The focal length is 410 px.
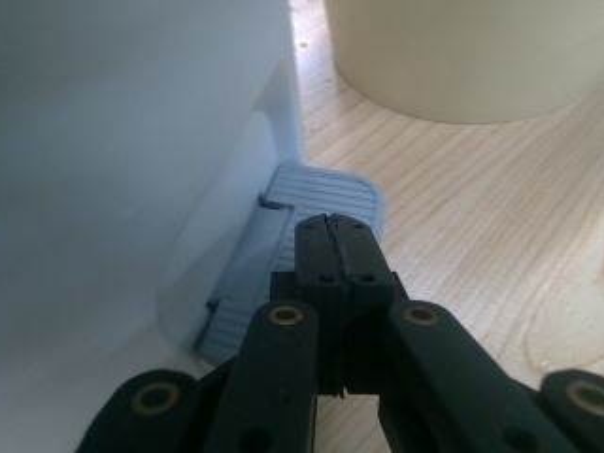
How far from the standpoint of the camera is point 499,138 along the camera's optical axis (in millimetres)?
171

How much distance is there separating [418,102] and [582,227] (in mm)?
78

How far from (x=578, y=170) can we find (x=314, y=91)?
115mm

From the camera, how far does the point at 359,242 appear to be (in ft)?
0.297

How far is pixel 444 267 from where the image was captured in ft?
0.470

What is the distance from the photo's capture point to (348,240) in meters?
0.091

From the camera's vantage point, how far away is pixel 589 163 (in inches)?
6.29

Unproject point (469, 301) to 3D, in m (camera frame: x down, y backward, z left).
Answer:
(0.024, -0.136, -0.055)

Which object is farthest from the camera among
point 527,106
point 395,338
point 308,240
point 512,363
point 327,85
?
point 327,85

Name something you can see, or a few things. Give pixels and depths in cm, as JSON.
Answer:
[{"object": "grey ribbed pedal", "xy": [316, 193], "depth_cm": 12.3}]

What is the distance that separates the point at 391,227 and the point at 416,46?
6.8 cm

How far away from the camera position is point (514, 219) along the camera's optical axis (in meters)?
0.150

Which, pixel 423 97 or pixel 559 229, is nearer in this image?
pixel 559 229

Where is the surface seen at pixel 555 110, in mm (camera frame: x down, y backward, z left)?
(-49, -175, -107)

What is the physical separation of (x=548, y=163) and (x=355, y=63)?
0.291ft

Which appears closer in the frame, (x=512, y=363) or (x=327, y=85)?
(x=512, y=363)

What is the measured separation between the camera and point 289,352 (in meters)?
0.061

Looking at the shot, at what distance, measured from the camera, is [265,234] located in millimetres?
114
